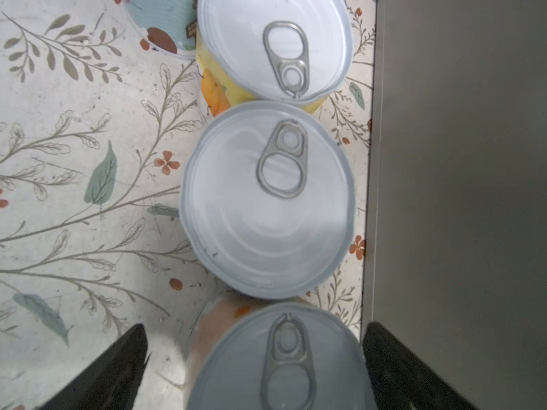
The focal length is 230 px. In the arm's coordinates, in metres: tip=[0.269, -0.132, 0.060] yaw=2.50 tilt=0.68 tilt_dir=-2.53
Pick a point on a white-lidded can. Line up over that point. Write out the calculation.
White-lidded can: pixel (267, 202)
Going straight down, the gripper lands at: (252, 338)
Gap right in the image ≈ 0.003 m
Gap up in the image ≈ 0.051 m
Image right, in the arm's axes = (cos(yaw), sin(yaw)) = (cos(2.50), sin(2.50)) = (-0.801, 0.598)
Image up, in the arm's axes = (-sin(yaw), cos(yaw)) = (-0.598, -0.801)
Move = gap right × image right + gap up × image up = 0.003 × (-0.801, 0.598) + 0.051 × (-0.598, -0.801) = (-0.033, -0.039) m
Target = tip + move = (0.269, -0.132) + (-0.033, -0.039) = (0.236, -0.171) m
Length of the move = √((-0.033)² + (-0.039)²) = 0.051 m
Lined up already (within 0.02 m)? 0.051 ≥ 0.02, so no
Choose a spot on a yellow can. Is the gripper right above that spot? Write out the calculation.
Yellow can: pixel (274, 46)
Going straight down, the gripper lands at: (252, 338)
Gap right in the image ≈ 0.007 m
Gap up in the image ≈ 0.118 m
Image right, in the arm's axes = (cos(yaw), sin(yaw)) = (cos(2.50), sin(2.50)) = (-0.801, 0.598)
Image up, in the arm's axes = (-sin(yaw), cos(yaw)) = (-0.598, -0.801)
Move = gap right × image right + gap up × image up = 0.007 × (-0.801, 0.598) + 0.118 × (-0.598, -0.801) = (-0.076, -0.090) m
Target = tip + move = (0.269, -0.132) + (-0.076, -0.090) = (0.193, -0.222) m
Length of the move = √((-0.076)² + (-0.090)²) = 0.118 m
Lined up (within 0.02 m)? 0.118 ≥ 0.02, so no
